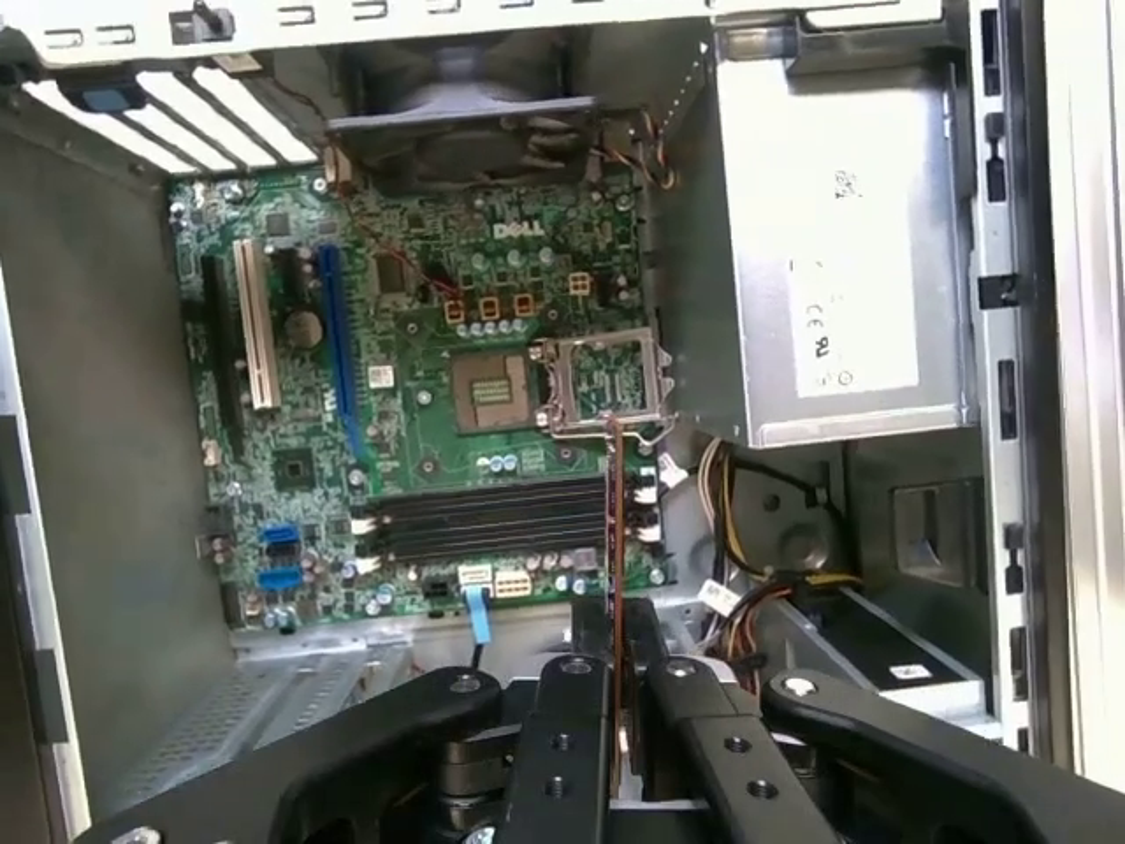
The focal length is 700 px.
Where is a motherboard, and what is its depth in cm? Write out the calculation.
Position in the image: (412, 364)
Opposite edges: (199, 408), (661, 368)
Apparent size = √((661 - 199)² + (408 - 368)²) = 464 px
True size ≈ 24.7 cm
Depth = focal length × true size / apparent size = 700 × 24.7 / 464 = 37.3 cm
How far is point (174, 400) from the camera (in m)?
0.355
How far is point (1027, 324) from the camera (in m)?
0.227
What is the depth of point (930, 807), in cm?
8.6
